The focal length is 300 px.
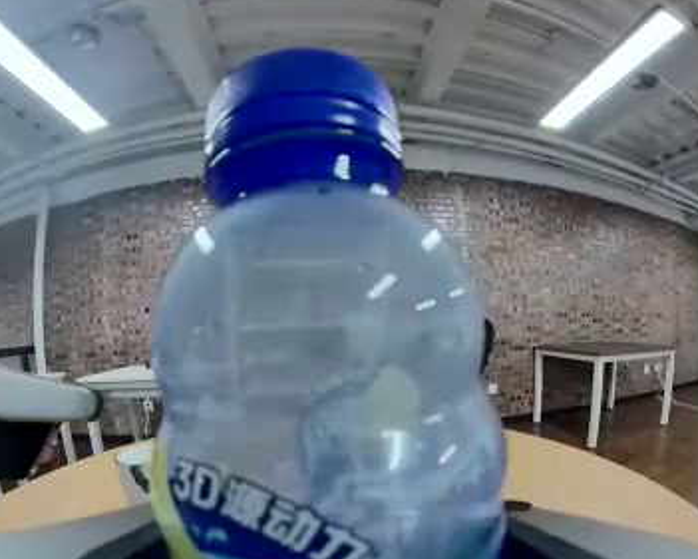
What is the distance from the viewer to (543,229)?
2.686 meters

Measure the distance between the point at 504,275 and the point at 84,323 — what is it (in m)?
3.834

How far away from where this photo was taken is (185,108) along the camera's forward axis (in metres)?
2.426

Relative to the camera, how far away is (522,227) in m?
2.659

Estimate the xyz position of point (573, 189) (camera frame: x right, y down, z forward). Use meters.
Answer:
(2.295, -1.036, 2.778)

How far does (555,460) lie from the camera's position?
0.333 m

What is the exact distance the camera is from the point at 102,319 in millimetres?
2266

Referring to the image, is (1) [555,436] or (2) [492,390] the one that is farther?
(2) [492,390]

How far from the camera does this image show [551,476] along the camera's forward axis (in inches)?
11.60

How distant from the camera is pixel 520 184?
2.743 m

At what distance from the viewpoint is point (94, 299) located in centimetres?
229.1

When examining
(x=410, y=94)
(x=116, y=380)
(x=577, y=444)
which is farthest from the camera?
(x=410, y=94)

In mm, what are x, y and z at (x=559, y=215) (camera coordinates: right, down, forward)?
(2083, -726, 2740)

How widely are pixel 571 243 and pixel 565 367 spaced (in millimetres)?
1231

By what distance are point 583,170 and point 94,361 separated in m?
5.045

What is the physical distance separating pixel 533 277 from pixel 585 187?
4.263ft

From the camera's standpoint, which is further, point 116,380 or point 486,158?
point 486,158

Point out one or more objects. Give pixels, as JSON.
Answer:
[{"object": "clear plastic bottle", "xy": [325, 508]}]
